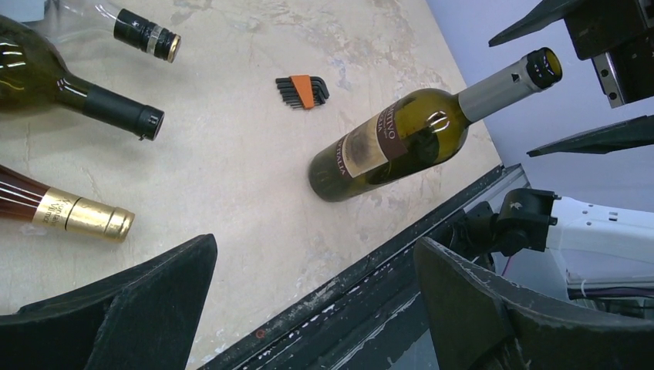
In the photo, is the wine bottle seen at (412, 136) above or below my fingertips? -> Above
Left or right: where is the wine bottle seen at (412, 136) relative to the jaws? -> Right
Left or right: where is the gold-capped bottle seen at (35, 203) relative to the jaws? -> Left
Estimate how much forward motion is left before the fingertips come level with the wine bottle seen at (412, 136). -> 153 mm
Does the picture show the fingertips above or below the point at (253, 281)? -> Above
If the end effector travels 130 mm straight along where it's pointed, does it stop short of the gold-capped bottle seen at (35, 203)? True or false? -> False
